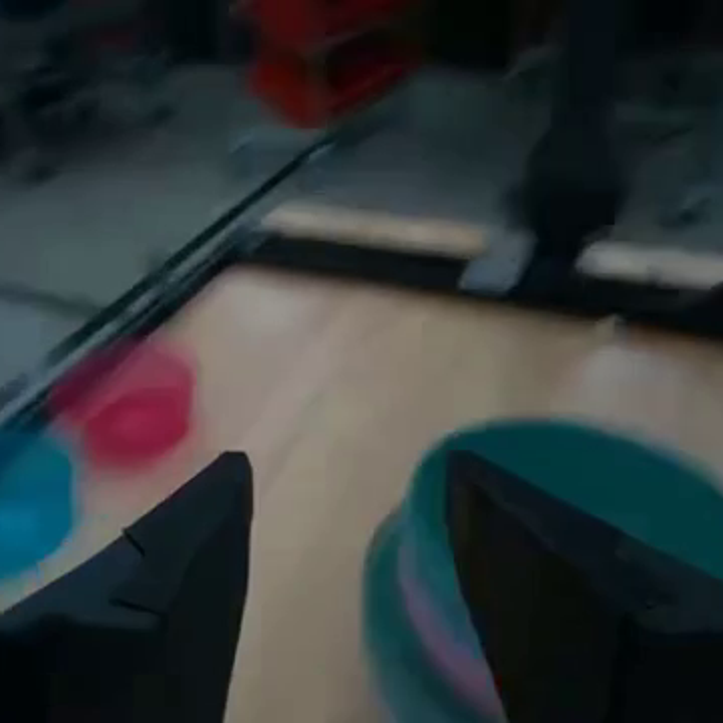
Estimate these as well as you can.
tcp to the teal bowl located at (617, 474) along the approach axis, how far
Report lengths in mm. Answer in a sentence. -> Moving straight along its axis, the tool tip reaches the level of the teal bowl located at (617, 474) after 182 mm.
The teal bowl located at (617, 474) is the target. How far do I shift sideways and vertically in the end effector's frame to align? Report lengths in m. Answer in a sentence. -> To center the teal bowl located at (617, 474) on the tool axis, the gripper moves 0.144 m to the right and 0.101 m down.
